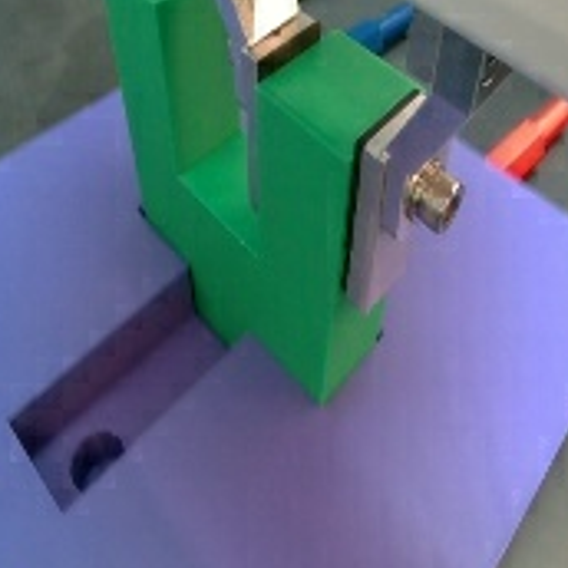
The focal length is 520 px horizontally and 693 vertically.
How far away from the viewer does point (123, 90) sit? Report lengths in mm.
185mm from the camera.
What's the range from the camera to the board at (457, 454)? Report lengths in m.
Roughly 0.161m from the viewpoint.
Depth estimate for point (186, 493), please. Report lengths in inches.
Approximately 6.0in.
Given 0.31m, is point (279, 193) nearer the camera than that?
Yes.
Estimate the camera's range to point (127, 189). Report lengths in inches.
Maybe 8.9in.
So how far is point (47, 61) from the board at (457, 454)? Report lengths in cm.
They're about 29.7cm apart.
